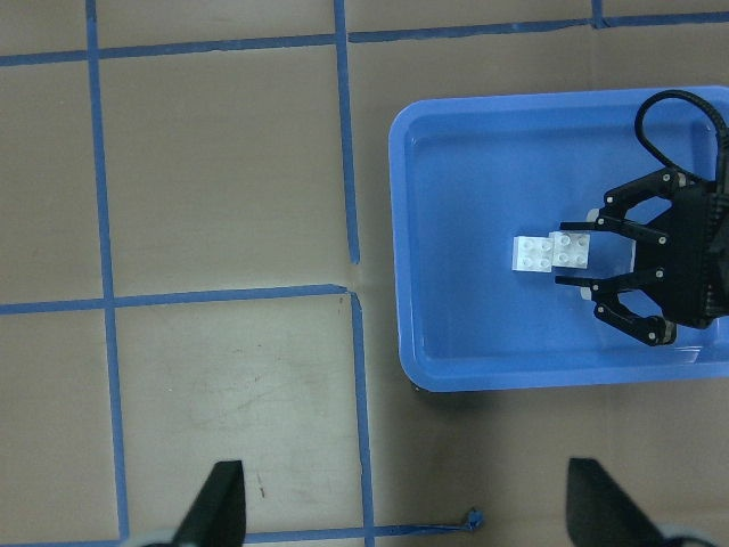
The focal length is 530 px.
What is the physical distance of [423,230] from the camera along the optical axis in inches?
20.18

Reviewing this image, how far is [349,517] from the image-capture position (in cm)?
52.0

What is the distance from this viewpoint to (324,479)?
1.706 ft

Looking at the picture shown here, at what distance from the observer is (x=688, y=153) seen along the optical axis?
1.663ft

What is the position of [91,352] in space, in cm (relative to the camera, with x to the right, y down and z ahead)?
(-27.5, 7.9, 52.2)

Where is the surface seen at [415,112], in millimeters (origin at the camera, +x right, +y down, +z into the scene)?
(42, -146, 480)

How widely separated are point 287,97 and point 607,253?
1.136 ft

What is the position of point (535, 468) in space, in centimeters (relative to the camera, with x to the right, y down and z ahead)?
(16.3, 19.2, 51.6)

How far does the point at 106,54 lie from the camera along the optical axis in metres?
0.517

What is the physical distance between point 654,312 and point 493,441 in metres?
0.199

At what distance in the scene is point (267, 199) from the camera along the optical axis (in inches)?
20.36

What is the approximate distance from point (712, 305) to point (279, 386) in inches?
14.66

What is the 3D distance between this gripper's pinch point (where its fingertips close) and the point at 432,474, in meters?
0.387

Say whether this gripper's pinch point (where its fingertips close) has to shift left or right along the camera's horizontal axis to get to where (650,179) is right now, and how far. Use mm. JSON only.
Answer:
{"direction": "right", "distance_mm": 208}

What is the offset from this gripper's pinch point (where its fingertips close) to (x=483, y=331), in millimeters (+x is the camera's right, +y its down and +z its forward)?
(99, -2, 354)

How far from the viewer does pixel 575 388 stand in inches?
20.25

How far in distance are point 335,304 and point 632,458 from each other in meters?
0.328

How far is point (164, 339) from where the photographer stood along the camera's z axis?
0.521 m

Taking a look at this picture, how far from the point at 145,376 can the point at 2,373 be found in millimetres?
144

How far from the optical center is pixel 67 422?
52.3cm

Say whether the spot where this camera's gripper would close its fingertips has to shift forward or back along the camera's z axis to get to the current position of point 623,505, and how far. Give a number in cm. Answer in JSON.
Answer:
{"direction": "back", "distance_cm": 4.2}

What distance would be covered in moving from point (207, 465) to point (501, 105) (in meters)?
0.445
